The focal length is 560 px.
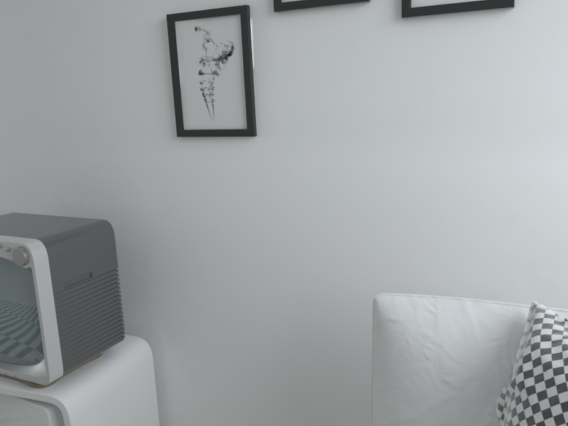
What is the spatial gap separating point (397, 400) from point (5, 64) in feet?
4.93

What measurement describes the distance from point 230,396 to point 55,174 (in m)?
0.86

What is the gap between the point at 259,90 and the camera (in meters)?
1.36

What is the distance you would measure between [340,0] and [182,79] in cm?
46

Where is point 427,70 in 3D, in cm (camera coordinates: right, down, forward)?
(30, -30, 118)

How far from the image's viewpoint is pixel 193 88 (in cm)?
143

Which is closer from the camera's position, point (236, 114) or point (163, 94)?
point (236, 114)

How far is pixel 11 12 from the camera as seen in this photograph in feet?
5.50

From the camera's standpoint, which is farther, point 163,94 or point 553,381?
point 163,94

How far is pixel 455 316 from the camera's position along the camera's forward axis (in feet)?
3.34

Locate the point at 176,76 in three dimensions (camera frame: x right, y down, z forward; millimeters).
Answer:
(-275, -350, 1442)

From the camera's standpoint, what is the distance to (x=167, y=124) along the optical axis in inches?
59.2

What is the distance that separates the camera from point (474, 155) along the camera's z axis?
1172 millimetres

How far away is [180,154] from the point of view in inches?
59.3

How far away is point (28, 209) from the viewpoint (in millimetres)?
1815

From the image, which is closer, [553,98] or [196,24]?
[553,98]

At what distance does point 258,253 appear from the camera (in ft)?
4.79

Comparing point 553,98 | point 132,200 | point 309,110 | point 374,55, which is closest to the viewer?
point 553,98

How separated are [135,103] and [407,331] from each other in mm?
963

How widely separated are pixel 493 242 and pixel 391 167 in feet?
0.89

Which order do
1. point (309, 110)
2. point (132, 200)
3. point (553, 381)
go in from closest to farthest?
point (553, 381) → point (309, 110) → point (132, 200)

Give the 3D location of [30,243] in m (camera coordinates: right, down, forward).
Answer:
(-0.57, 0.07, 1.27)

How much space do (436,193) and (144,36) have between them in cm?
86
